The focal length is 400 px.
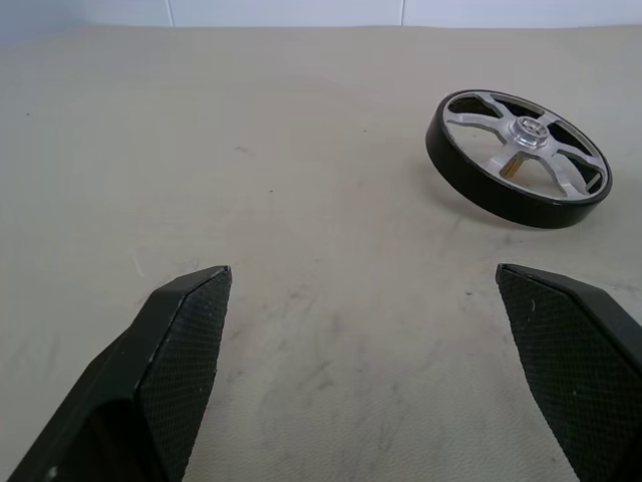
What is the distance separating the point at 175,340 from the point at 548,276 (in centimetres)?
7.9

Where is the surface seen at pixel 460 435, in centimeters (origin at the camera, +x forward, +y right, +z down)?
(10.3, 3.7, 5.1)

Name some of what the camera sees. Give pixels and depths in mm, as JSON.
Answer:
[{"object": "rotor", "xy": [519, 158], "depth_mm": 187}]

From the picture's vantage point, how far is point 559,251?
165 mm

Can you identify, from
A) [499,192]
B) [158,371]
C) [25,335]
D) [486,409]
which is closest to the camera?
[158,371]

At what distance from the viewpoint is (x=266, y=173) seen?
0.22 m

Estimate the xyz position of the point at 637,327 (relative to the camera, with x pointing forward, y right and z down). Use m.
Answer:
(0.067, 0.054, 0.015)

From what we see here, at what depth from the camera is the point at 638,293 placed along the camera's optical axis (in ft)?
0.47

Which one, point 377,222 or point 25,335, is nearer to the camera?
point 25,335

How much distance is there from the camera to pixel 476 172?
17.1 centimetres

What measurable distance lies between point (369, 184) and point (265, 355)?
0.386 ft

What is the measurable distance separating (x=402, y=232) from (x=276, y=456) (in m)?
0.11

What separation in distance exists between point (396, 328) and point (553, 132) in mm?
155

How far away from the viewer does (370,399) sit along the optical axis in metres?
0.11

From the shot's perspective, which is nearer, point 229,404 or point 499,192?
point 229,404

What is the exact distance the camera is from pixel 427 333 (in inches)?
5.18

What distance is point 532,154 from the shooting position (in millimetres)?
183

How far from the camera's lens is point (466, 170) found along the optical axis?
174 millimetres
